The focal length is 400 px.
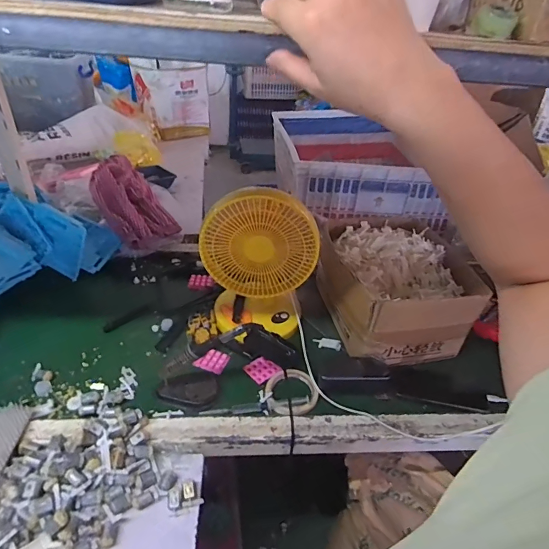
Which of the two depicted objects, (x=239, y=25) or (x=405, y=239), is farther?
(x=405, y=239)

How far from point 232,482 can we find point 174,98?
1534 mm

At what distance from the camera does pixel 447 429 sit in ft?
2.26

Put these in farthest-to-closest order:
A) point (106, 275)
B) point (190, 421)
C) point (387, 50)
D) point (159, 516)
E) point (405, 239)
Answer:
point (106, 275), point (405, 239), point (190, 421), point (159, 516), point (387, 50)

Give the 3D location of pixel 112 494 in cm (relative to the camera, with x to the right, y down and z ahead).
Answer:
(-23.2, 31.6, 56.8)

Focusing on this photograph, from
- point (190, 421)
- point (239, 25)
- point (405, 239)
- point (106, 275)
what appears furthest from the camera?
point (106, 275)

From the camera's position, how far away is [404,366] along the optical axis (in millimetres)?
838

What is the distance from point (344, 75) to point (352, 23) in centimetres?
3.0

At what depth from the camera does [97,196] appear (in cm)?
101.8

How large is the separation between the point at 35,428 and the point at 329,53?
0.69 m

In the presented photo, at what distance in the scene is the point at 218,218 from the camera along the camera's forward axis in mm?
691

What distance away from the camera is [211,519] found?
0.94 meters

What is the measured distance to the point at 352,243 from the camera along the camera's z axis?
87.9 centimetres

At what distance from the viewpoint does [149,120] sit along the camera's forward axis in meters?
1.79

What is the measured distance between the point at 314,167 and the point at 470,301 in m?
0.70

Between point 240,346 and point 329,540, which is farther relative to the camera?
point 329,540

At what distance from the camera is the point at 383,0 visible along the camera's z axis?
26.6 cm

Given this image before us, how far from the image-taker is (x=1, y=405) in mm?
672

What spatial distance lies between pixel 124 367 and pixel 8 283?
324mm

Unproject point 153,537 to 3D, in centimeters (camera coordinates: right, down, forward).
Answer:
(-16.4, 35.7, 53.9)

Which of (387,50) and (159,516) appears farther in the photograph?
(159,516)

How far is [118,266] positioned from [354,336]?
2.034 ft

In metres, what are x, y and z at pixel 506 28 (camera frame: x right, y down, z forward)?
(0.202, -0.214, 0.344)
